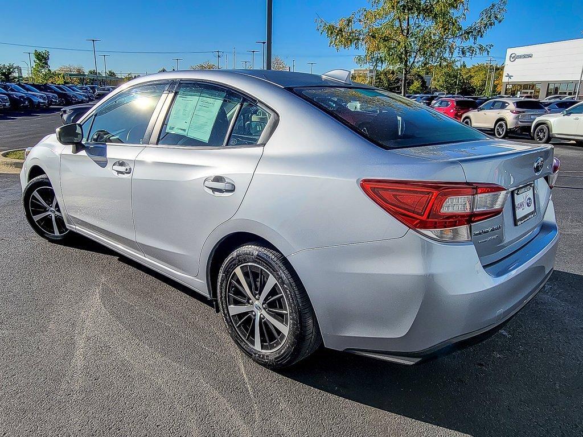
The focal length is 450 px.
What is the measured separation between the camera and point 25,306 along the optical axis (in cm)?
325

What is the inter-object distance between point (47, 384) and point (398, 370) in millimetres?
1969

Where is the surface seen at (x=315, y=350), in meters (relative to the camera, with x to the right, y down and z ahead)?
(0.13, 0.72, 2.45)

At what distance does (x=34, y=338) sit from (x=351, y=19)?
13.9 metres

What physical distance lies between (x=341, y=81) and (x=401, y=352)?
6.95 ft

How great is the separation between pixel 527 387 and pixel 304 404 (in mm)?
1249

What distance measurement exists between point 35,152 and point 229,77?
254 cm

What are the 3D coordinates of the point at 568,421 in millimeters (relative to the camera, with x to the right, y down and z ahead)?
(1368, 1003, 2201)

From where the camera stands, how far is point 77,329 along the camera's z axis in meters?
2.96

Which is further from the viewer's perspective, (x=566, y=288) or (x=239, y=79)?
(x=566, y=288)

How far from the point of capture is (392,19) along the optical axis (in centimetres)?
1338

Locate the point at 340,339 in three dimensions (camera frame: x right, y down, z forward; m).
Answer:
(0.24, 0.60, 2.21)

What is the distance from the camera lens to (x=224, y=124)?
2773 millimetres

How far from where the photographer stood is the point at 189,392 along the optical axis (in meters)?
2.37

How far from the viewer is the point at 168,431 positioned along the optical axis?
211cm

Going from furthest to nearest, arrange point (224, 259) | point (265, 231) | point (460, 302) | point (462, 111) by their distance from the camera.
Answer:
point (462, 111), point (224, 259), point (265, 231), point (460, 302)

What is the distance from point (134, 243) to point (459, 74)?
47132mm

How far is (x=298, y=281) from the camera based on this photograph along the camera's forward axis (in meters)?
2.27

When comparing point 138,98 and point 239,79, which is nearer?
point 239,79

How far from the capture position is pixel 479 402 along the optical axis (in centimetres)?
235

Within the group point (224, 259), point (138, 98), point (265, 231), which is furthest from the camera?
point (138, 98)

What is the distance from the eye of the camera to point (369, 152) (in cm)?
213

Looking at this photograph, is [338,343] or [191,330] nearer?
[338,343]
